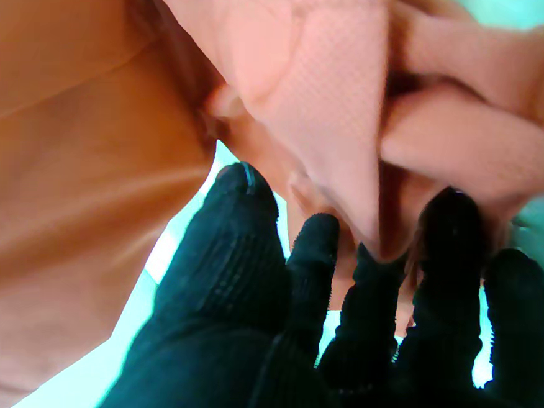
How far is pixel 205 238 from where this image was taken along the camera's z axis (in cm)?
7.2

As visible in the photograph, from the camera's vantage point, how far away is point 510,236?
104 mm

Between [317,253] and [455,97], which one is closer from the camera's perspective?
[455,97]

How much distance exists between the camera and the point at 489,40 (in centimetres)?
6.1

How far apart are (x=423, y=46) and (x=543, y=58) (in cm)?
2.3

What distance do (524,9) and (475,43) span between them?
0.02 metres

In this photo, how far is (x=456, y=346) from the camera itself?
0.09 metres

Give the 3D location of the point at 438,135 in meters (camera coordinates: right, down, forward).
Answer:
(0.036, -0.015, 0.069)

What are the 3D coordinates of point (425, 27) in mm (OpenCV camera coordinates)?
(32, -36, 67)

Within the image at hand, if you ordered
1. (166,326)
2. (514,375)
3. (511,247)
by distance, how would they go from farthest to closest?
(511,247) > (514,375) > (166,326)

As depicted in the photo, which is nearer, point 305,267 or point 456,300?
point 456,300

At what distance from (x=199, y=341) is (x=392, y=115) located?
0.06 m

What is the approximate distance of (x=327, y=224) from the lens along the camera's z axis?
0.431 ft

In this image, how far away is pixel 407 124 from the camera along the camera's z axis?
0.238ft

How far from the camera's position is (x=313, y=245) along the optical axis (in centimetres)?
12.6

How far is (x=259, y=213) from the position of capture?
7.7 cm
